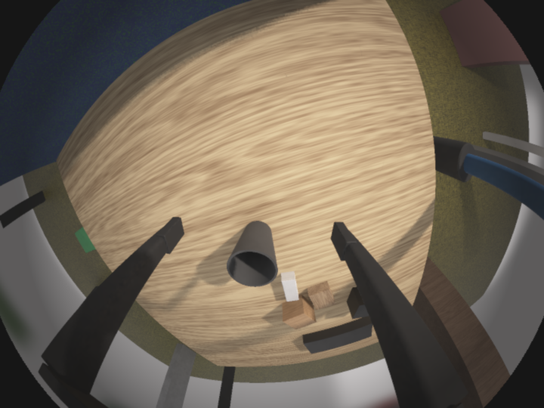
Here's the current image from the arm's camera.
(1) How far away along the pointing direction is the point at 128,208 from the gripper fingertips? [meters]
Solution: About 0.168 meters along the axis.
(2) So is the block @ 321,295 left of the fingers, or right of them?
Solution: That's right.
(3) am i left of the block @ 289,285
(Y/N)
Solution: Y
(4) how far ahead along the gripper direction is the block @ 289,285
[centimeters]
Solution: About 13.7 centimeters, forward only.
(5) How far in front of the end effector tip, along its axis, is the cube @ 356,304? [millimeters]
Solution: The cube @ 356,304: 115 millimeters.
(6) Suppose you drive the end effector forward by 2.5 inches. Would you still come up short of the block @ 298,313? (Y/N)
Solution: Y
